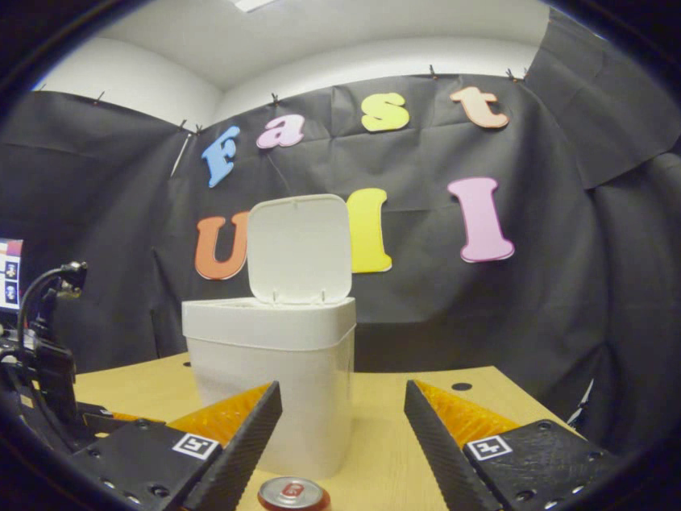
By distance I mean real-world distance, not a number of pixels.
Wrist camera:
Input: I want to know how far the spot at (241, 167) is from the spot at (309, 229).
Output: around 81.4 centimetres
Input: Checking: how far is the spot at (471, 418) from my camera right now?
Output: around 8.2 centimetres
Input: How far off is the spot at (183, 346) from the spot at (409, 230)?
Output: around 104.1 centimetres
